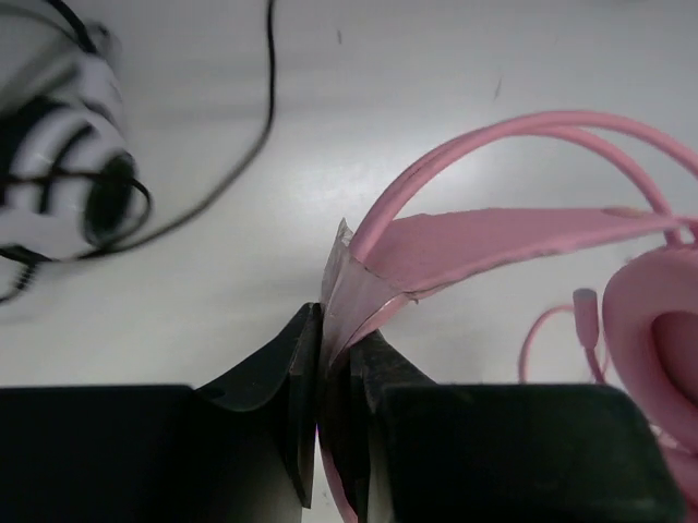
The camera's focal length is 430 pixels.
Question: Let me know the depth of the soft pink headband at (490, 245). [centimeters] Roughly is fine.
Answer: About 15 cm.

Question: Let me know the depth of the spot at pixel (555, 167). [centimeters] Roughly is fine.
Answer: About 39 cm.

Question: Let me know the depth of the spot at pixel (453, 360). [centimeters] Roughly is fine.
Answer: About 37 cm.

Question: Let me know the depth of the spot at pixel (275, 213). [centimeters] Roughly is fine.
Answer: About 35 cm.

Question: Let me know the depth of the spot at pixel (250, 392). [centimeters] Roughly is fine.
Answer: About 7 cm.

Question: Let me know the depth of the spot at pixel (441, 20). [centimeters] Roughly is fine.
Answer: About 37 cm.

